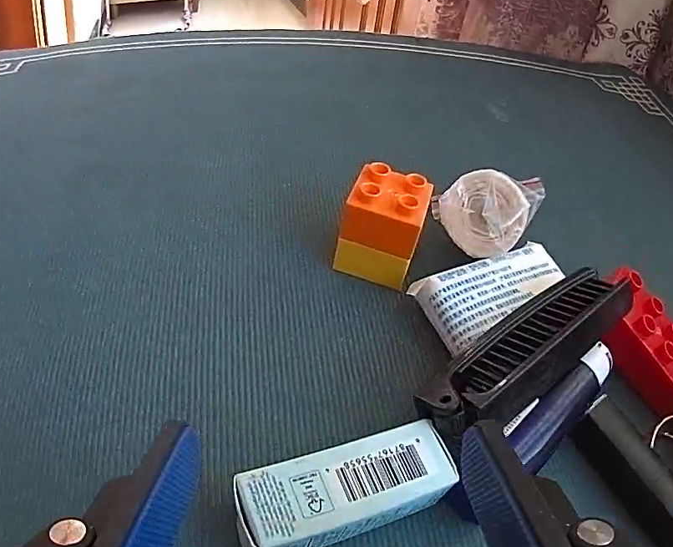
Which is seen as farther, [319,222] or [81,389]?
[319,222]

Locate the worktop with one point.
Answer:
[43,284]

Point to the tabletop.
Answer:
[18,326]

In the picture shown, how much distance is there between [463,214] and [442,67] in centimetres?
25.4

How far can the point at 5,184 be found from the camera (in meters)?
0.242

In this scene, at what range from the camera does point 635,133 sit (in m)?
0.404

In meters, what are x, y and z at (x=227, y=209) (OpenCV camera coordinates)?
(-0.054, -0.032, 0.248)

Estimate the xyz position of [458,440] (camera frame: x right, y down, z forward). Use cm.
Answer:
(3.8, 5.1, 15.0)

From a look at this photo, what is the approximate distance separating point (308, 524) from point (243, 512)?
0.018 m

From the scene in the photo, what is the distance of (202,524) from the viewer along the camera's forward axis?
5.71 inches

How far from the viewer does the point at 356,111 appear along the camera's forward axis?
334 mm

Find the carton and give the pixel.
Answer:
[348,493]

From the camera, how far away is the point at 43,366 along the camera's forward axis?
0.174 meters

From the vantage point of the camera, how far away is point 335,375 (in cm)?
19.1

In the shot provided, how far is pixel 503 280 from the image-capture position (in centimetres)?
20.9

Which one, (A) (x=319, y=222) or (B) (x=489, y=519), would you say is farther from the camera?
(A) (x=319, y=222)

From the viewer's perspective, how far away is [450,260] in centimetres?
24.5

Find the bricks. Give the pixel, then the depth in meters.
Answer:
[383, 225], 0.204 meters

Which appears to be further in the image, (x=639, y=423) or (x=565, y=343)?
(x=639, y=423)

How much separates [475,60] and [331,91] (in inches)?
6.88

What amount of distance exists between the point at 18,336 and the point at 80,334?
0.093ft
